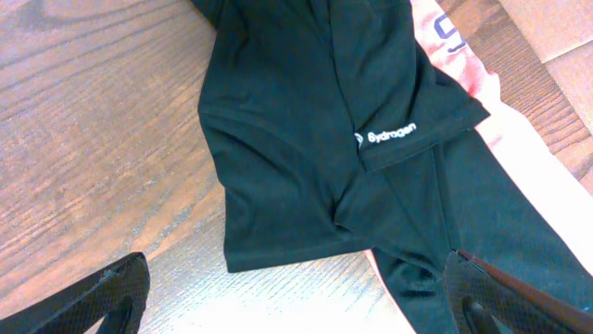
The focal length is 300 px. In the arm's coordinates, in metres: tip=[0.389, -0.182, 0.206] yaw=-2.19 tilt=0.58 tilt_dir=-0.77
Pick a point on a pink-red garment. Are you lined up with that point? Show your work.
Pink-red garment: at (561, 199)
Spot straight below the gripper: (273, 230)
Gap right in the image ≈ 0.320 m
Gap up in the image ≈ 0.033 m
Image right, in the arm's axes = (cos(yaw), sin(yaw)) = (cos(-2.19), sin(-2.19)) = (-0.580, -0.814)
Image up, in the arm's axes = (-sin(yaw), cos(yaw)) = (0.814, -0.580)
Move = gap right × image right + gap up × image up = 0.320 × (-0.580, -0.814) + 0.033 × (0.814, -0.580) = (-0.159, -0.280) m
New position = tip + move = (0.389, -0.182) + (-0.159, -0.280) = (0.230, -0.462) m
Length of the move = √((-0.159)² + (-0.280)²) = 0.322 m
Lined up (within 0.02 m)? 0.322 ≥ 0.02, so no
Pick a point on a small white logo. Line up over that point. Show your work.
Small white logo: at (387, 134)
Spot straight below the gripper: (273, 230)
Gap right in the image ≈ 0.111 m
Gap up in the image ≈ 0.095 m
Image right, in the arm's axes = (cos(yaw), sin(yaw)) = (cos(-2.19), sin(-2.19)) = (-0.580, -0.814)
Image up, in the arm's axes = (-sin(yaw), cos(yaw)) = (0.814, -0.580)
Move = gap right × image right + gap up × image up = 0.111 × (-0.580, -0.814) + 0.095 × (0.814, -0.580) = (0.013, -0.145) m
New position = tip + move = (0.389, -0.182) + (0.013, -0.145) = (0.402, -0.327) m
Length of the move = √(0.013² + (-0.145)²) = 0.146 m
Lined up before moving (within 0.02 m)? 0.146 ≥ 0.02, so no
